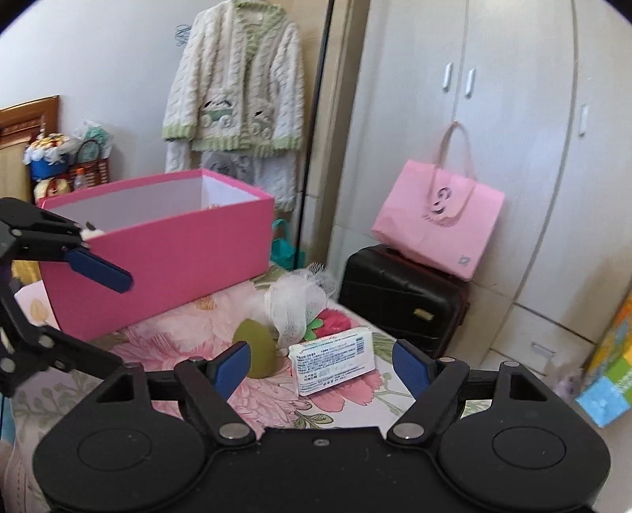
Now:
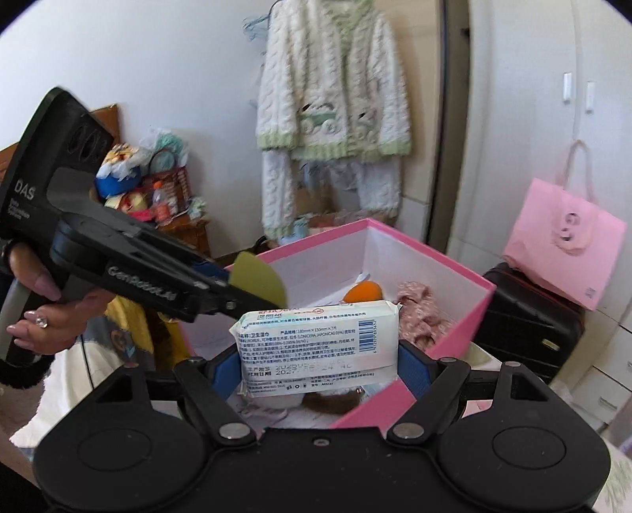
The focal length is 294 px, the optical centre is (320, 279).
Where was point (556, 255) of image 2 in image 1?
[427, 228]
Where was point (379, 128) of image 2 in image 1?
[275, 126]
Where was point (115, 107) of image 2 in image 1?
[57, 98]
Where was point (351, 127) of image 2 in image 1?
[246, 123]
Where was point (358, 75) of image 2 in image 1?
[259, 77]
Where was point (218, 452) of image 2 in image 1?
on the gripper
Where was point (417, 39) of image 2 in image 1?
hidden
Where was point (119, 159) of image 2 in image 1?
[52, 145]
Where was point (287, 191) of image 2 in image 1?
hidden
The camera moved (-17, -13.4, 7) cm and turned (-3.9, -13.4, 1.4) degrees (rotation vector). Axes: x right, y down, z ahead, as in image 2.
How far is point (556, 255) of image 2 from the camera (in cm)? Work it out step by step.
In image 1: (427, 228)
Lens distortion: too large to triangulate
Estimated depth ≈ 58.5 cm
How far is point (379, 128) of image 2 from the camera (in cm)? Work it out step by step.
In image 1: (275, 126)
Lens distortion: too large to triangulate
Estimated depth ≈ 97.0 cm
